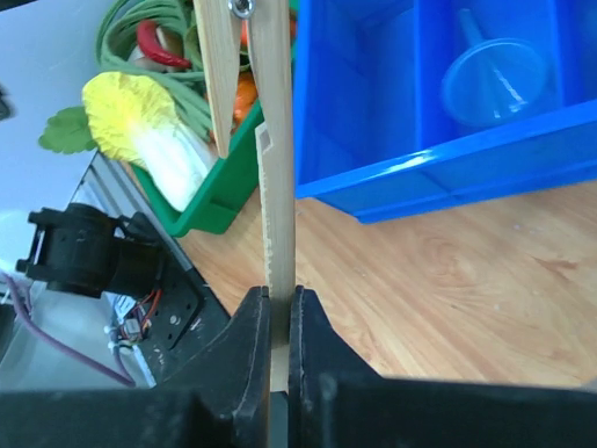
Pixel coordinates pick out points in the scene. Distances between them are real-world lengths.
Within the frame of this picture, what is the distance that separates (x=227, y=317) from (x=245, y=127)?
184mm

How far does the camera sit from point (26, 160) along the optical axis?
0.73 meters

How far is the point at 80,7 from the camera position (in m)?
0.67

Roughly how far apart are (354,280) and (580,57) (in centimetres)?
21.6

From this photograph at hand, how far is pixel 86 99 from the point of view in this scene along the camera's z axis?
0.55 m

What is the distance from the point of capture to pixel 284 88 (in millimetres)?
104

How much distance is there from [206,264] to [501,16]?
0.35 meters

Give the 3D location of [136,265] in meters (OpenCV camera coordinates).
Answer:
(-0.175, 0.045, 0.529)

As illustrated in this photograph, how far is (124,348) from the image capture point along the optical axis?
0.58 metres

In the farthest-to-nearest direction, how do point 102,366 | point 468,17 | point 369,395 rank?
point 102,366
point 468,17
point 369,395

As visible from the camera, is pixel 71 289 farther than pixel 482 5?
Yes

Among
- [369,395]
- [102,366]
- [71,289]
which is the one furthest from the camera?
[102,366]

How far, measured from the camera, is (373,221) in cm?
39.4

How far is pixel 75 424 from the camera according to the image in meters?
0.03

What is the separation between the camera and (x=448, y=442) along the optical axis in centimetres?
3.2

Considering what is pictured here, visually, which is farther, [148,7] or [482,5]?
[148,7]

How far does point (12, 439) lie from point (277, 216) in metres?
0.09

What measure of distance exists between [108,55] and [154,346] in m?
0.36

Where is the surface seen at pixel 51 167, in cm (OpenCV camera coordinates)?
(-38.4, -8.7, 75.8)

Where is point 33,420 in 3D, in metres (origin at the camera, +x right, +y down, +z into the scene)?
(-0.018, 0.013, 0.032)

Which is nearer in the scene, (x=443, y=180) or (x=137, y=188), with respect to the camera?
(x=443, y=180)

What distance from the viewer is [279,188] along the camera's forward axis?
115mm

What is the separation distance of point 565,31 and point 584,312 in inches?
6.35
